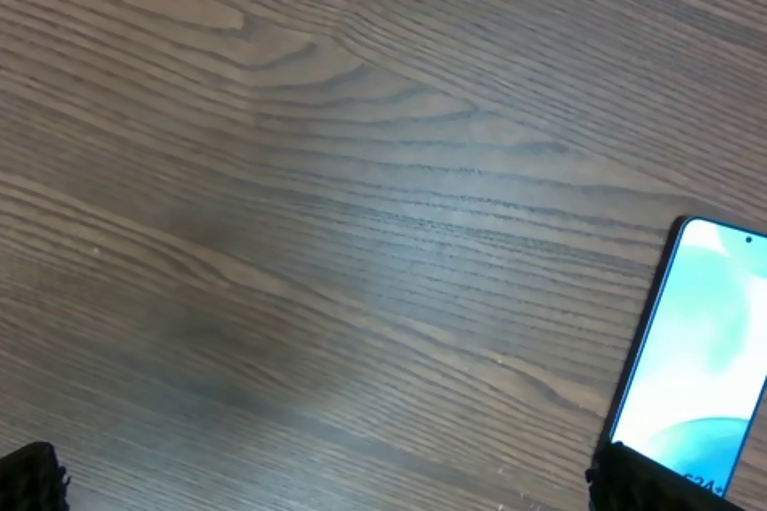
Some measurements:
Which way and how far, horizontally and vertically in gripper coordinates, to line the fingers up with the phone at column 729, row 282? It's 22.7 centimeters right and 4.8 centimeters down in the gripper's frame.
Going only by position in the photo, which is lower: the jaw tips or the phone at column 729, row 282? The jaw tips are lower in the photo.
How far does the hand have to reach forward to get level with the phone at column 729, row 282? 18.6 centimeters in the pointing direction.
